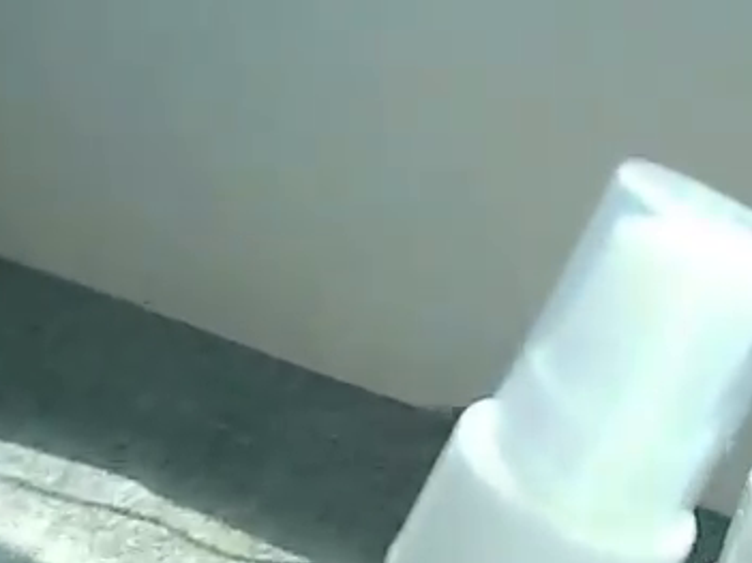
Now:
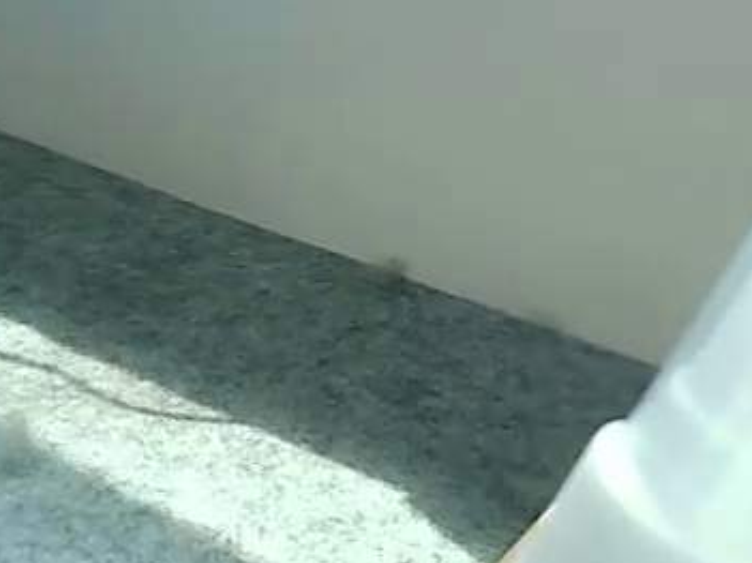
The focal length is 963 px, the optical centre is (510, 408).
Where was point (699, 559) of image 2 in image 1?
moved
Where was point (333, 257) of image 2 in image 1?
[393, 403]
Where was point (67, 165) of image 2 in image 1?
[159, 323]
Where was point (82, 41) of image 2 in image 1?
[175, 220]
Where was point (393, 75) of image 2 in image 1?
[445, 254]
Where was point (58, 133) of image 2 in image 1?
[151, 295]
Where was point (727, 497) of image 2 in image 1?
moved
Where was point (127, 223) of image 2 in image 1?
[214, 378]
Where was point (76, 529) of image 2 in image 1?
out of view
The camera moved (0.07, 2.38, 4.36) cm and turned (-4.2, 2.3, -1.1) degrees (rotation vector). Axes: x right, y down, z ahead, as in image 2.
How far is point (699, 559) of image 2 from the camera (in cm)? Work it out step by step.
In image 1: it moved, so can't triangulate
Depth ≈ 8.6 cm
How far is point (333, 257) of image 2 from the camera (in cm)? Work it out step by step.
In image 1: (393, 403)
Lens distortion: small
Without the rotation = (393, 403) rotated by (4.2, -2.3, 1.1) degrees = (354, 329)
Shift in y = 329 − 257 = 72 px
Pixels from centre = 329 − 408 = -79 px
Depth = (focal length × move down − pixels from centre × move ahead) ÷ shift = (963 × 2.38 − (-79) × 4.36) ÷ 72 = (2291.94 − (-344.44)) ÷ 72 = 2636.38 ÷ 72 = 36.6 cm
